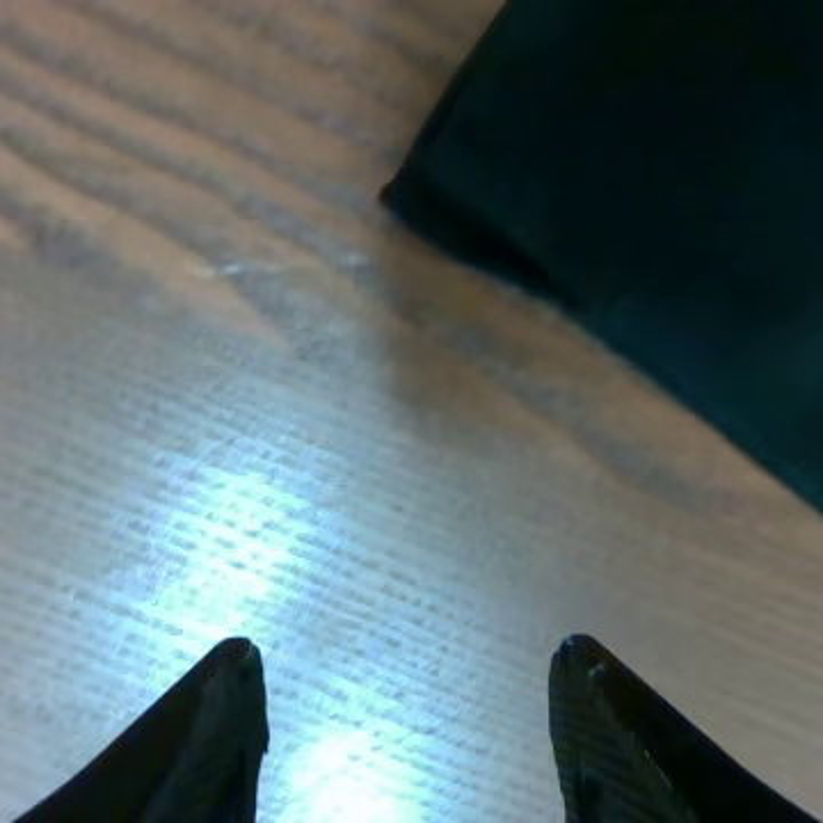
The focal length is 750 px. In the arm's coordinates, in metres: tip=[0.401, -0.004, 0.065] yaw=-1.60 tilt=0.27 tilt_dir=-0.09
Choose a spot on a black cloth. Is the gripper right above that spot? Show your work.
Black cloth: at (801, 184)
Going straight down, the gripper lands at: (399, 499)
Offset right in the image ≈ 0.082 m
Offset up in the image ≈ 0.069 m
Image right, in the arm's axes = (cos(yaw), sin(yaw)) = (cos(-1.60), sin(-1.60)) = (-0.029, -1.000)
Image up, in the arm's axes = (-sin(yaw), cos(yaw)) = (1.000, -0.029)
Move = offset right × image right + offset up × image up = 0.082 × (-0.029, -1.000) + 0.069 × (1.000, -0.029) = (0.067, -0.084) m
New position = tip + move = (0.401, -0.004) + (0.067, -0.084) = (0.468, -0.088) m
Length of the move = √(0.067² + (-0.084)²) = 0.107 m
Lined up (within 0.02 m)? 0.107 ≥ 0.02, so no
